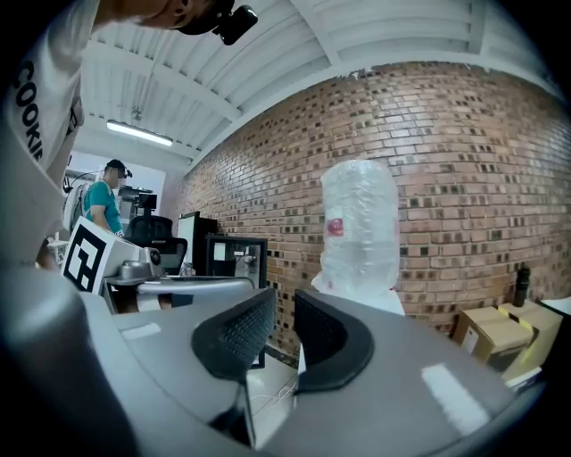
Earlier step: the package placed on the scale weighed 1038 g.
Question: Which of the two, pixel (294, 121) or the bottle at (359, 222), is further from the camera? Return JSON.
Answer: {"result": "pixel (294, 121)"}

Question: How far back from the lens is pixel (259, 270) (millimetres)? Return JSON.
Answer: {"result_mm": 822}

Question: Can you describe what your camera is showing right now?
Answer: Two dark gripper fingers stick out in front of me, and beyond them a large wrapped, translucent cylinder stands near a brick wall. On the left, a person in a teal shirt and a dark cap is in the background, with someone in a white top much closer to me. Cardboard boxes and a dark bottle-like object are on the right.

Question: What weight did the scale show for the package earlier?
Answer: The scale showed 1038 g for the package.

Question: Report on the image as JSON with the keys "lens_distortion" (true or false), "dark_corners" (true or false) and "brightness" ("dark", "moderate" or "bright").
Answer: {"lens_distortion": true, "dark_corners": true, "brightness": "bright"}

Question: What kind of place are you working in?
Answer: An indoor workshop or office-like room

